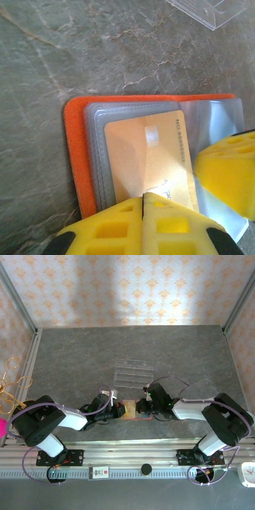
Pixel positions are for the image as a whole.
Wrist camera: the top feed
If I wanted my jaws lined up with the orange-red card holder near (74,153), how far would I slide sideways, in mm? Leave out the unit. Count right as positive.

-29

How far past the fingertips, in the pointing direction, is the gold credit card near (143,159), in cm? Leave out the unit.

1.4

